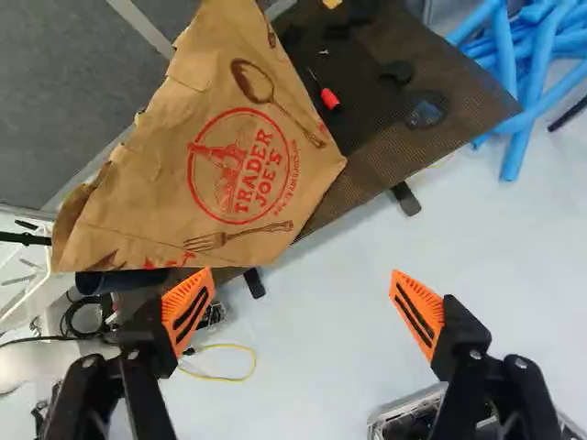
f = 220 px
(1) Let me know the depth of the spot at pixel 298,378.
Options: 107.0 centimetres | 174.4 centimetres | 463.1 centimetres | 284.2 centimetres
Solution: 107.0 centimetres
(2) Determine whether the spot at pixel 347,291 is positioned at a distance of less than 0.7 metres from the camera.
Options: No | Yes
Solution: No
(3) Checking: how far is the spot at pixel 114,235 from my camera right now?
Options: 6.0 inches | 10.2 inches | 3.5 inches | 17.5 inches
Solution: 10.2 inches
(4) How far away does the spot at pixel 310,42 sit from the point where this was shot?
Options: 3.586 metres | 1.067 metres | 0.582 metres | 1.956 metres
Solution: 0.582 metres
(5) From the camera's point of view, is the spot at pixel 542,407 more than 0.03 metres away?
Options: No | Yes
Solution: Yes
